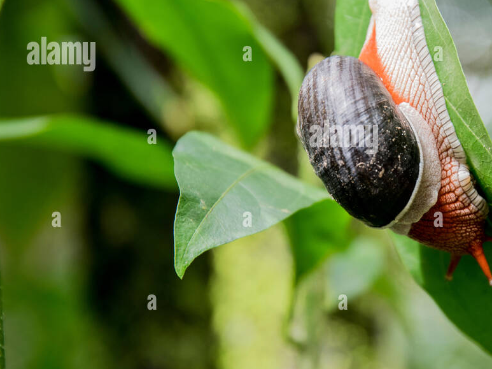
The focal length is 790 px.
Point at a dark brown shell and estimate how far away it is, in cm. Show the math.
Pixel: (365, 157)
Edges: (324, 60), (392, 220)
Apparent size = sqrt((392 - 324)**2 + (220 - 60)**2) = 174 px
True size ~ 4.0 cm
Depth = focal length * true size / apparent size = 790 * 4.0 / 174 = 18.2 cm
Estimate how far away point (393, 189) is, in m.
0.182
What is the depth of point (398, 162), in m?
0.184
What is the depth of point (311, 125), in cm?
18.5
